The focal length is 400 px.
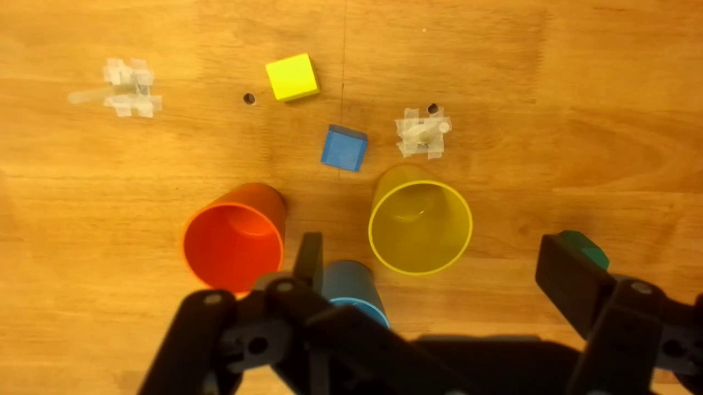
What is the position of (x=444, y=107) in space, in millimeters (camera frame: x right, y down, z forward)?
(81, -81, 355)

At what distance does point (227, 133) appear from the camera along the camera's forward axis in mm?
362

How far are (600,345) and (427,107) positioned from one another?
0.294 m

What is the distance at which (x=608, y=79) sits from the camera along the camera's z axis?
347 mm

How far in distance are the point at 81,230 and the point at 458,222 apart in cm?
35.7

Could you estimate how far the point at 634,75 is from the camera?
34.6cm

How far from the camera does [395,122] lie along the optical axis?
35.9 centimetres

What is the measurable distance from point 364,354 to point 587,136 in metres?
0.363

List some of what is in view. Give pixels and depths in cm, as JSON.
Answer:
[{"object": "blue cup", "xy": [352, 282], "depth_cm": 35.5}, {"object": "yellow block", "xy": [292, 77], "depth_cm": 31.7}, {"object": "yellow cup", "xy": [420, 228], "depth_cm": 37.1}, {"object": "blue block", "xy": [345, 147], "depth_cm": 33.7}, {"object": "orange-red cup", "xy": [233, 247], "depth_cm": 36.8}]

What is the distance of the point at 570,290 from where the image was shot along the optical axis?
13.7cm

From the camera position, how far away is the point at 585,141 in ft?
1.201

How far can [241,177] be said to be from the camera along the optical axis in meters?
0.376

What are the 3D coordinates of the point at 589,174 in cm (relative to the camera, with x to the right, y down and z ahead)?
(22.1, -2.3, 37.7)

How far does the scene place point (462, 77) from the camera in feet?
1.135

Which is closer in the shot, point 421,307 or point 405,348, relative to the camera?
point 405,348

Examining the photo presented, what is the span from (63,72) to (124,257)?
7.01 inches

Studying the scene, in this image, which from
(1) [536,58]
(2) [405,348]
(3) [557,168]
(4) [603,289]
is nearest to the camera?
(2) [405,348]

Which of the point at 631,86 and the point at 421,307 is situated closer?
the point at 631,86
